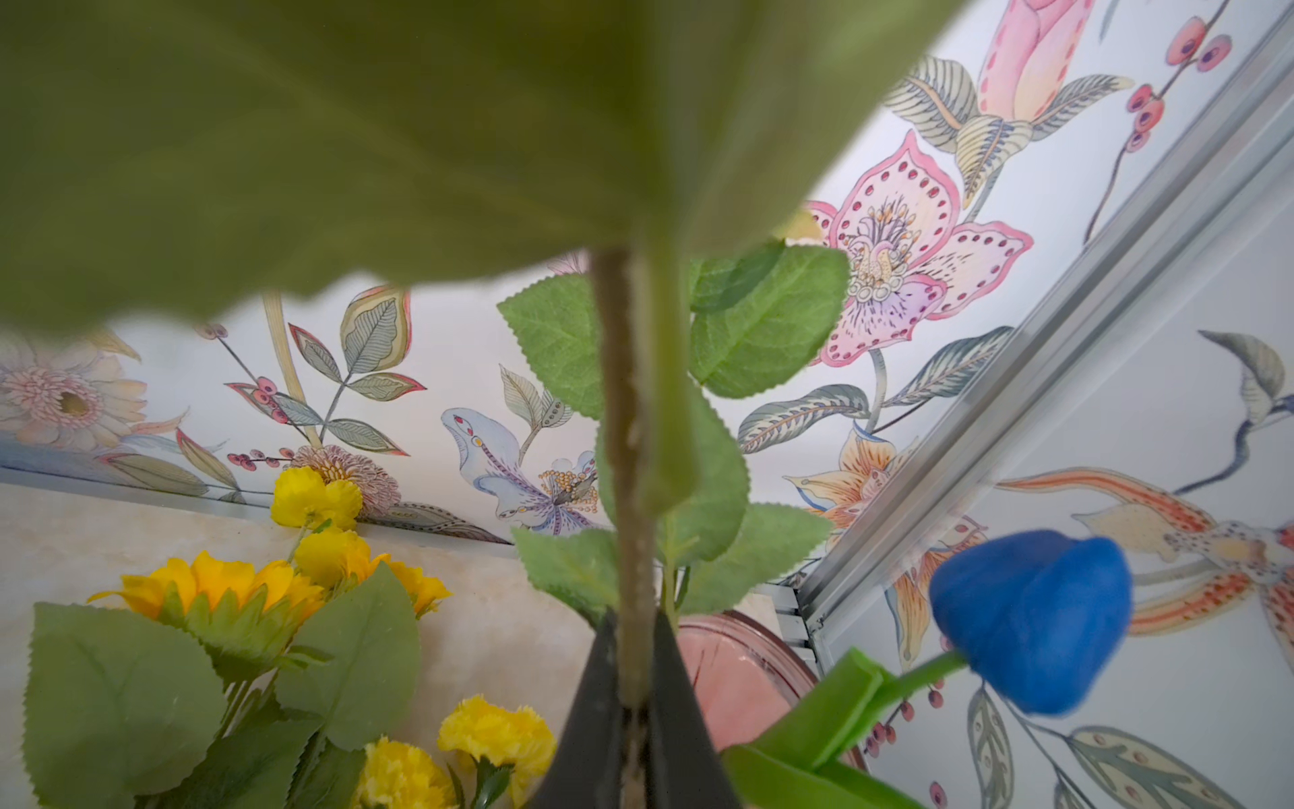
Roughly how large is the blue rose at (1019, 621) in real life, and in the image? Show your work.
True size ~ 3.8 cm
Endpoints: (980, 674), (1080, 540)
Size in pixels = sqrt((1080 - 980)**2 + (674 - 540)**2) = 167 px
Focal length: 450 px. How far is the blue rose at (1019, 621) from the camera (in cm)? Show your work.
Depth = focal length * true size / size in pixels = 450 * 3.8 / 167 = 10.2 cm
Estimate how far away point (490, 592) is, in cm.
37.4
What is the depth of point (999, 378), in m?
0.328
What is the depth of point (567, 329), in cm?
12.3
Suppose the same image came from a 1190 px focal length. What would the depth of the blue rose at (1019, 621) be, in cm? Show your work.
Depth = focal length * true size / size in pixels = 1190 * 3.8 / 167 = 27.1 cm
